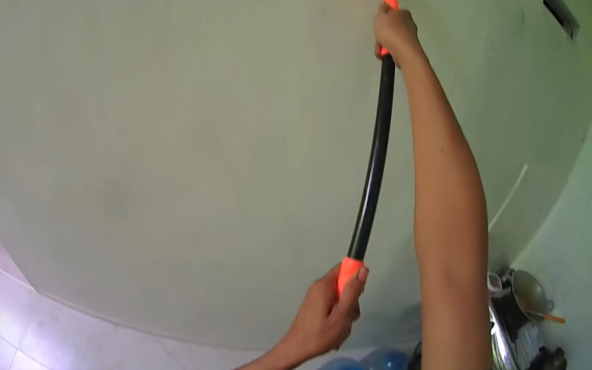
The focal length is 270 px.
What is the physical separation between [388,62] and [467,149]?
18.0 cm

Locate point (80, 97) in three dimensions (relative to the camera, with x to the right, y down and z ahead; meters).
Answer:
(-0.502, -0.196, 0.454)

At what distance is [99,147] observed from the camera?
540 mm

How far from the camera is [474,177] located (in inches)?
9.23

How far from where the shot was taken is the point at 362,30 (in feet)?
1.58

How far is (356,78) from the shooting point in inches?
21.18

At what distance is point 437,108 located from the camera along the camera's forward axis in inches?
10.41

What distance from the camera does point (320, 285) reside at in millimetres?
300

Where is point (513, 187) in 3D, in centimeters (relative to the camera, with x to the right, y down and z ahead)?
(83.0, 3.4, 77.0)

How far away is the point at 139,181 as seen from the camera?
0.61m

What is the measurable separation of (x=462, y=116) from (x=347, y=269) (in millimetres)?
489

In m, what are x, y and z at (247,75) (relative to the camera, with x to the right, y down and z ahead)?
(-0.096, -0.224, 0.513)

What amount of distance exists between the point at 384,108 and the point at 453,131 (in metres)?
0.11

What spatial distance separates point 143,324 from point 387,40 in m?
1.45

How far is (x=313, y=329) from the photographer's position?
26.3cm

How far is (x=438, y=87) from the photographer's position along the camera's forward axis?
273mm
